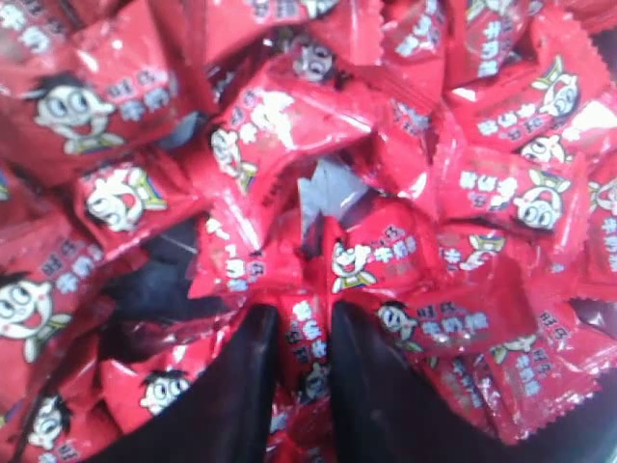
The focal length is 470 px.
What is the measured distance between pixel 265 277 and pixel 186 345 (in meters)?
0.03

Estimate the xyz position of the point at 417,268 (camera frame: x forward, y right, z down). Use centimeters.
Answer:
(11.2, 2.6, 1.3)

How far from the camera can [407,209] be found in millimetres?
114

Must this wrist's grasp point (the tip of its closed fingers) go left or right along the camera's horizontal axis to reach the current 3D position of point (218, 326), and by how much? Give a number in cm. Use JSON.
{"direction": "left", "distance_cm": 2.2}

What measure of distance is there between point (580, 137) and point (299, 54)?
79mm

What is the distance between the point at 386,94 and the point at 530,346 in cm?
7.3

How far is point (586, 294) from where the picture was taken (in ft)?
0.45

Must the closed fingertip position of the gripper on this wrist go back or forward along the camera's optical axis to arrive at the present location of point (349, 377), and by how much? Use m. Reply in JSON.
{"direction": "back", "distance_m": 0.033}

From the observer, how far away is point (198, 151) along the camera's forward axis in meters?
0.11

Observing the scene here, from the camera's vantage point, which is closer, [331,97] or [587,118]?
[331,97]

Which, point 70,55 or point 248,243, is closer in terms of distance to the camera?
point 70,55

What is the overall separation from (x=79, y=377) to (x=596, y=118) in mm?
145

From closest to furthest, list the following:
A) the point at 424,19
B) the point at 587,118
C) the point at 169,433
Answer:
the point at 169,433 < the point at 424,19 < the point at 587,118

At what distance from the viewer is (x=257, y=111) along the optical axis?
3.84 inches

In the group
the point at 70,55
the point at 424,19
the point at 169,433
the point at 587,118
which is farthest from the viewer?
the point at 587,118

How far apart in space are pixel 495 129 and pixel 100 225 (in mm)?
101

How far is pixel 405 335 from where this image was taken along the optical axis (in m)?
0.11

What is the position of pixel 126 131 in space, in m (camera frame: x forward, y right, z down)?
(0.089, -0.034, -0.015)

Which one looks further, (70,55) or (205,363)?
(205,363)

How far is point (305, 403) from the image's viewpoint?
0.365 feet

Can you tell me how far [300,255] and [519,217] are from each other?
0.179 feet

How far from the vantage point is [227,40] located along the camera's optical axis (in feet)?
0.30

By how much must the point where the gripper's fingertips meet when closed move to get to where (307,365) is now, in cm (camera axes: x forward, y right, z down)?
(-1.1, 0.1, 0.4)

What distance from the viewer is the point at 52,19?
0.09 meters

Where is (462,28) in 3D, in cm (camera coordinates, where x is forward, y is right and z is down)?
(11.0, 3.5, -4.2)

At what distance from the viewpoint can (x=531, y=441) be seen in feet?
0.48

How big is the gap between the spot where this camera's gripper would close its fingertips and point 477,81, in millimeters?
80
